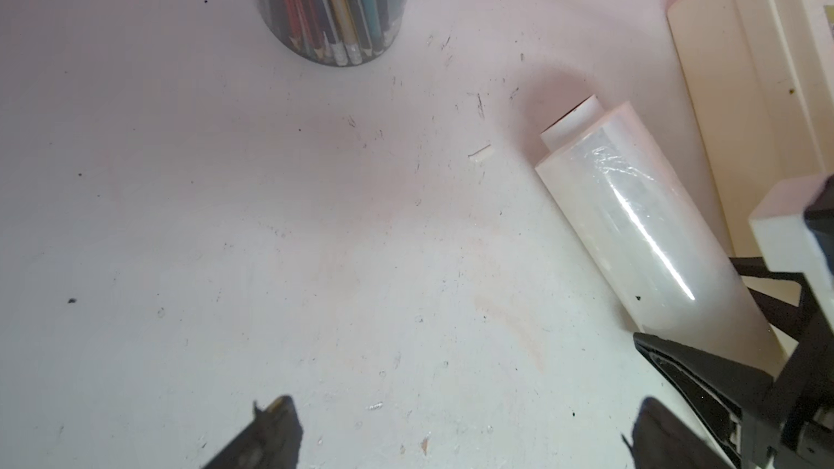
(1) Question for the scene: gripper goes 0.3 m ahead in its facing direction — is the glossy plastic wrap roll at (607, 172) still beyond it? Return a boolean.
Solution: False
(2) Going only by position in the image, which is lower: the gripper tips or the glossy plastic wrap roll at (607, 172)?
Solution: The gripper tips are lower in the image.
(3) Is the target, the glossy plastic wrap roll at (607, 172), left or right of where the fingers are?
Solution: That's right.
